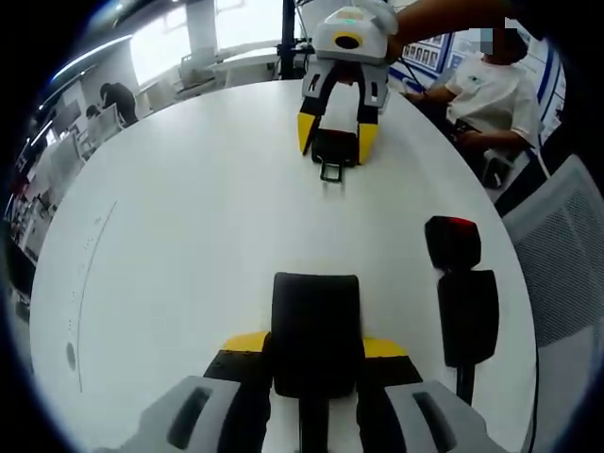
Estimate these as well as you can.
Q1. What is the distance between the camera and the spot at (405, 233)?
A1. 16.9 cm

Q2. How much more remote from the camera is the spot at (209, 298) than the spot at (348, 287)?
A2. 2.3 cm

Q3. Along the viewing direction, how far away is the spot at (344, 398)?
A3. 10.2 cm

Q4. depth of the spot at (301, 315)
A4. 10.5 cm

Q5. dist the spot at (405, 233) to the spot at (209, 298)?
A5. 17.7 cm

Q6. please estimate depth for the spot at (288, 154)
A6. 22.5 cm

